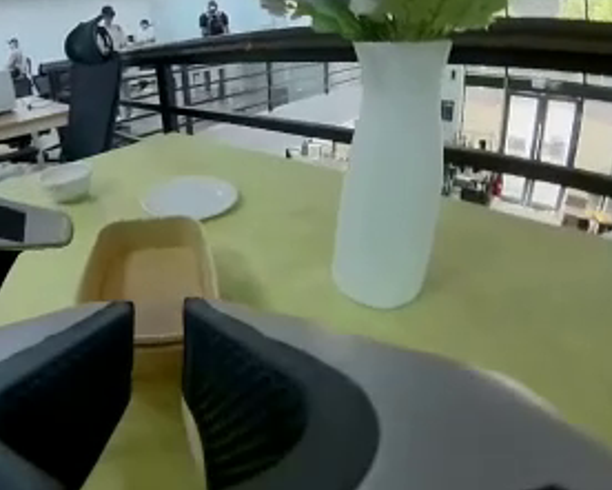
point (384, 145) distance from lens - 287 millimetres
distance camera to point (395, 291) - 347 millimetres
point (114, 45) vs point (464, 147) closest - point (464, 147)
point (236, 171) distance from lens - 608 millimetres
